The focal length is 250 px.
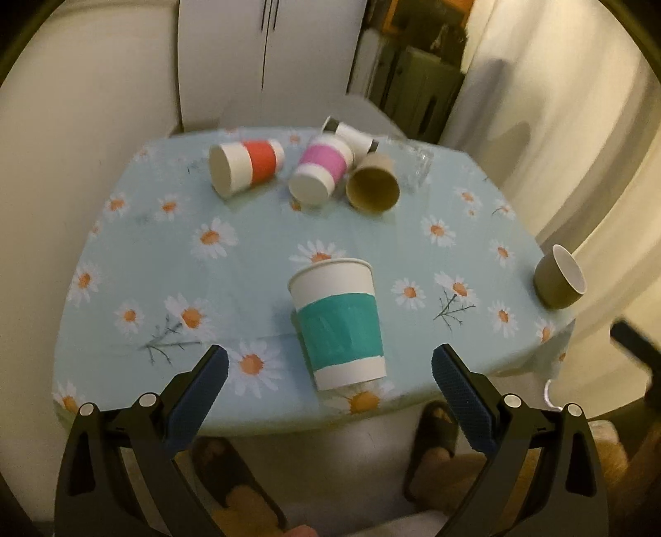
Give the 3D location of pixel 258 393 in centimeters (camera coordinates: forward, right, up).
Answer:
(19.0, -6.1, -9.7)

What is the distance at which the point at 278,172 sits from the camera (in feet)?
1.11

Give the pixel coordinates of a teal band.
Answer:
(340, 323)

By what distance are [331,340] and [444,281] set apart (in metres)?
0.19

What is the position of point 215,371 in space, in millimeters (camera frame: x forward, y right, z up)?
(96, -50, -40)

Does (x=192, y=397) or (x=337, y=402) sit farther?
(x=337, y=402)

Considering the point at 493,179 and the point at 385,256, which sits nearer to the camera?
the point at 385,256

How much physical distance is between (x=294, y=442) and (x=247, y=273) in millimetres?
458

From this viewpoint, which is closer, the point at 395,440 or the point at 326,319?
the point at 326,319

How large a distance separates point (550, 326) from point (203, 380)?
0.44m

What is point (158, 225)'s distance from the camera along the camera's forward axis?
0.27m

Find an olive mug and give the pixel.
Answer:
[558, 281]

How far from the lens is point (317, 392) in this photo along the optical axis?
0.20 m

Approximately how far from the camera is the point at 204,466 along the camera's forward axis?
393 mm

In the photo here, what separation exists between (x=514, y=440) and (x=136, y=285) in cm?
31.7

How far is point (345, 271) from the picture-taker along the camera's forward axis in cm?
18.3

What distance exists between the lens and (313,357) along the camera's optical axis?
0.18m

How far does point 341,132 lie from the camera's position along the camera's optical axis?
0.35 metres

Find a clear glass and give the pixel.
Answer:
(415,163)

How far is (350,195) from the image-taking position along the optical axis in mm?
326
